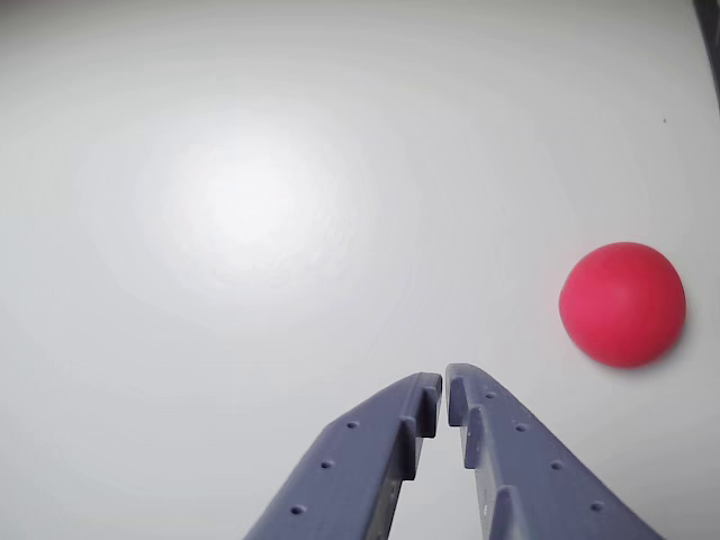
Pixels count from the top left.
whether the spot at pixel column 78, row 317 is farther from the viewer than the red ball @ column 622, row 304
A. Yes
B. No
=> A
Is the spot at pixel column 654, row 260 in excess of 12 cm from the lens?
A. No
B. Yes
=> B
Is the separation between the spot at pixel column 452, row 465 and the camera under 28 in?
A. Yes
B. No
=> A
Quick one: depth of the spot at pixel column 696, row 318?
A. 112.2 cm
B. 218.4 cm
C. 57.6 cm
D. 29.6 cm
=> D
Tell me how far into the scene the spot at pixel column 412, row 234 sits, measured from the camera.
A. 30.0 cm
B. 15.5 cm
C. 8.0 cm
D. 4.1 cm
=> A
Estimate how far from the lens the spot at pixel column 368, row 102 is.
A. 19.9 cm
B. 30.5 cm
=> B
